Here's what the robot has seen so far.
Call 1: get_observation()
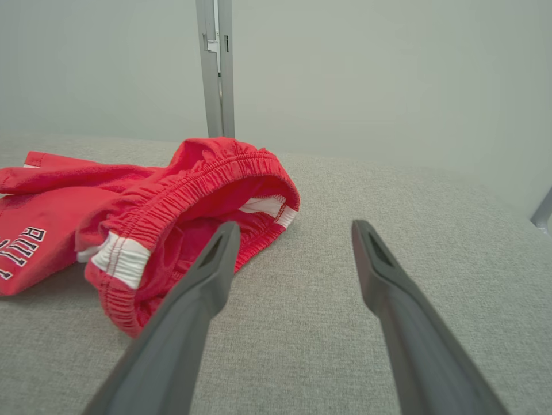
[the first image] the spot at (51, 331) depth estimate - 18.8 cm
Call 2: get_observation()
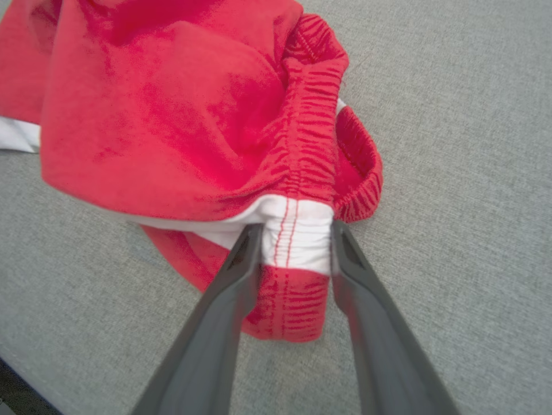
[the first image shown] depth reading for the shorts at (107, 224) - 15.2 cm
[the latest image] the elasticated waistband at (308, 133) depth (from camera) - 10.9 cm
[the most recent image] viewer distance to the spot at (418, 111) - 16.8 cm
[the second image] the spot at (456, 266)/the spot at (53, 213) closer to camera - the spot at (456, 266)
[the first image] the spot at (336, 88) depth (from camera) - 69.2 cm
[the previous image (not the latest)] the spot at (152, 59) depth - 68.3 cm
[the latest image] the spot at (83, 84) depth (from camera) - 11.7 cm
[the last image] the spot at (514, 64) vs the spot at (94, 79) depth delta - 6.4 cm
